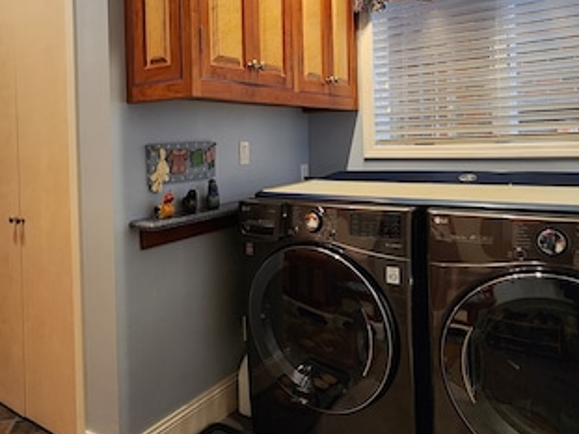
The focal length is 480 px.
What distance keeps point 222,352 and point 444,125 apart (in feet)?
4.86

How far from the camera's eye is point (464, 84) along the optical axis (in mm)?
2334

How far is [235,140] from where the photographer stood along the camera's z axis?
212 centimetres

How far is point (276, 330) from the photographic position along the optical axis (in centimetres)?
192

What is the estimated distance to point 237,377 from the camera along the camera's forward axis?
227 cm

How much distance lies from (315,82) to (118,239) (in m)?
1.09

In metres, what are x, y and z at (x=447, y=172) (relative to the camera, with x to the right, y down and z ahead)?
(0.74, -0.24, 2.41)

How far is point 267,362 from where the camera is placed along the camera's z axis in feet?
6.38

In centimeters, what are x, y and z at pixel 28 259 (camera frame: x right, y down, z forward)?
(-116, 18, 204)

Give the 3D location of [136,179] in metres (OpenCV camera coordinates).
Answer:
(-0.55, -0.14, 1.65)

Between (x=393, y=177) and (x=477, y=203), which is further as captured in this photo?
(x=393, y=177)

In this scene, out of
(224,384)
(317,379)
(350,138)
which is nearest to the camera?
(317,379)

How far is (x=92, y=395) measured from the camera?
1.81 metres

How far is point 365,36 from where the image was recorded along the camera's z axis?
96.7 inches

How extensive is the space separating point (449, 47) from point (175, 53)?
147 centimetres

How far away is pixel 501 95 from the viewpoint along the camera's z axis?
7.46 ft

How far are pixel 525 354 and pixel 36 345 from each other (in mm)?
1864

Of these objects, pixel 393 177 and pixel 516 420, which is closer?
pixel 516 420

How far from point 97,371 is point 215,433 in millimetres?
586

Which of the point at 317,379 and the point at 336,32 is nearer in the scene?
the point at 317,379

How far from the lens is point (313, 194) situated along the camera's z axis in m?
1.81

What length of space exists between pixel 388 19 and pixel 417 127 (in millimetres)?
572

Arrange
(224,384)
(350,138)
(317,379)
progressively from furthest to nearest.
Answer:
1. (350,138)
2. (224,384)
3. (317,379)
